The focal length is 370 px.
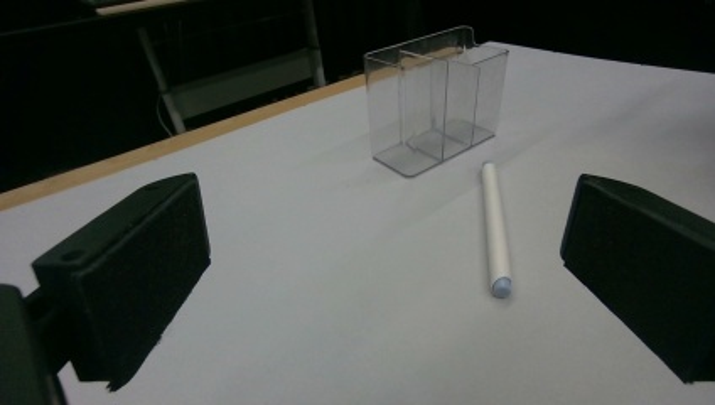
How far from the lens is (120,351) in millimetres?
61

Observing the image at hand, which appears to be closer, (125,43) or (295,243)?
(295,243)

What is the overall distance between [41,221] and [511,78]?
594 mm

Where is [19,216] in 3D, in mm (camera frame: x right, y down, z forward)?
(-334, 15, 359)

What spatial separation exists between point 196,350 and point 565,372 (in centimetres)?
19.8

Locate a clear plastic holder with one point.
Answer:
[437,102]

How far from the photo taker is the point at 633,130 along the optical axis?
369 millimetres

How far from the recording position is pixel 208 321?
227 mm

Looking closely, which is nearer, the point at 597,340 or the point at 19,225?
the point at 597,340

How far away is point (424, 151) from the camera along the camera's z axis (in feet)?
1.147

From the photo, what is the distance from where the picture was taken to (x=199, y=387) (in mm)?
191

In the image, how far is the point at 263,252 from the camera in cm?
27.5

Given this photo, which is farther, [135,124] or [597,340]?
[135,124]

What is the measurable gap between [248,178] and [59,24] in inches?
65.86

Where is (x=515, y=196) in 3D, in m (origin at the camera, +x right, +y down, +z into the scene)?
(0.131, -0.004, 0.298)

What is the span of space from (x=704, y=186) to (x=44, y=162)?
224.6cm

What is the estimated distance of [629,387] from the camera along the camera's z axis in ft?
0.553

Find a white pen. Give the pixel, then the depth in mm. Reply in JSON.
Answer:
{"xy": [494, 228], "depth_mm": 253}

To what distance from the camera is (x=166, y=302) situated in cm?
7.3
